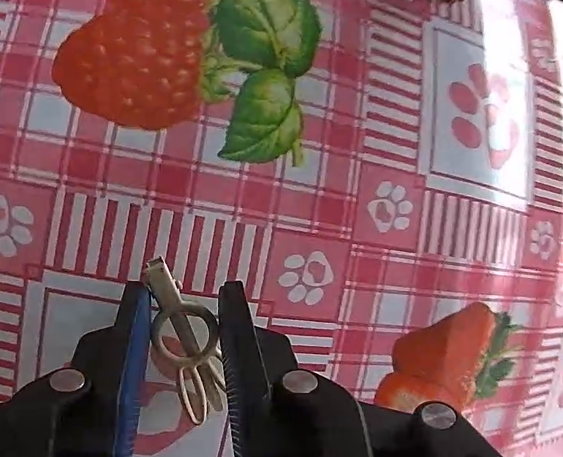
(1) What is the depth value of the surface at (77, 200) in millimeters? Roughly is fine. Digits only.
Solution: 124
(2) Work out how far the surface at (451, 139) is from the camera's viewpoint. Give it in millimeters. Roughly is fine. Digits only.
Solution: 174
(3) How far away from the viewer does the surface at (365, 335) sit in millimeters? Roughly is fine. Digits only.
Solution: 162
(4) Any idea how far the surface at (451, 139) is from the surface at (58, 288) in millimeters? Roughly is fine. Digits only.
Solution: 156
(5) Looking at this photo, what's the depth of the surface at (422, 420) in millimeters? Roughly is fine. Digits only.
Solution: 71
(6) Where along the depth axis is the surface at (466, 380), counting from the camera in millimeters? Roughly is fine. Digits only.
Solution: 183
(7) Find the distance between the surface at (365, 335) and the surface at (422, 420). Give it in millimeters. Roughly is fine. Digits only.
Solution: 91
(8) Looking at this photo, what's the depth of the surface at (58, 288) in millimeters? Roughly is fine. Digits only.
Solution: 123
